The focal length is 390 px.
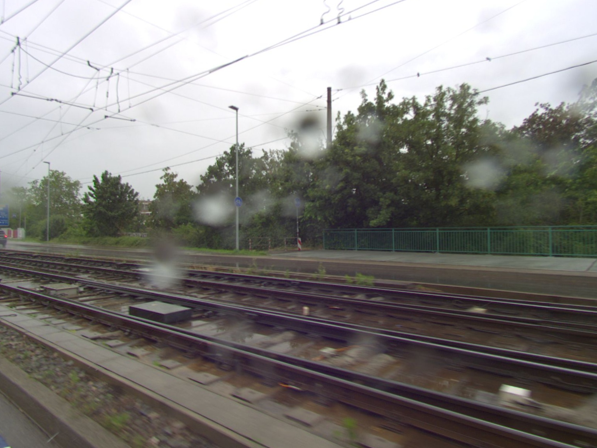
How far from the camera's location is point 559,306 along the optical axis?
6538 mm

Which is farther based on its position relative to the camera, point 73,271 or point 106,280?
point 73,271

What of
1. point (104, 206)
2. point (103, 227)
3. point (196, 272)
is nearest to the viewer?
point (196, 272)

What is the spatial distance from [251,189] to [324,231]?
10540 mm

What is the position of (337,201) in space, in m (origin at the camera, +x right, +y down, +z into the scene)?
(2.20, -1.26, 22.32)

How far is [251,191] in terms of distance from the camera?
3391 centimetres

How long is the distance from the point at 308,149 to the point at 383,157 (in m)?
8.52

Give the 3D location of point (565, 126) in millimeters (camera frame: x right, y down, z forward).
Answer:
(22118, -7845, 33486)

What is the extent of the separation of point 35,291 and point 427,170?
20372mm

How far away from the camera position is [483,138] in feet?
74.6

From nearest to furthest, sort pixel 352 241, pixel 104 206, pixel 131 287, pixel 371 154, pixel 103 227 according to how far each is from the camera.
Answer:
pixel 131 287, pixel 371 154, pixel 352 241, pixel 104 206, pixel 103 227

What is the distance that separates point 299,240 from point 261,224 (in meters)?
7.07

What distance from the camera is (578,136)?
30433mm

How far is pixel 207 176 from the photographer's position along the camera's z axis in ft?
117

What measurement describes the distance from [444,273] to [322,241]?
16.6 m

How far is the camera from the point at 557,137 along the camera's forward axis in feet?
98.2

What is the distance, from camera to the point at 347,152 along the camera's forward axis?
22.9 m

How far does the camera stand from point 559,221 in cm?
2388

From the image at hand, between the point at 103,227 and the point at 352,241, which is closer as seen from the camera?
the point at 352,241

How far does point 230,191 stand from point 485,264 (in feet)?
75.1

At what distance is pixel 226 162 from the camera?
35135mm

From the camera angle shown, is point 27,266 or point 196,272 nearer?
point 196,272

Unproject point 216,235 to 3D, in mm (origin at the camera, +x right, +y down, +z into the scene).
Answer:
(-7290, 1002, 34280)
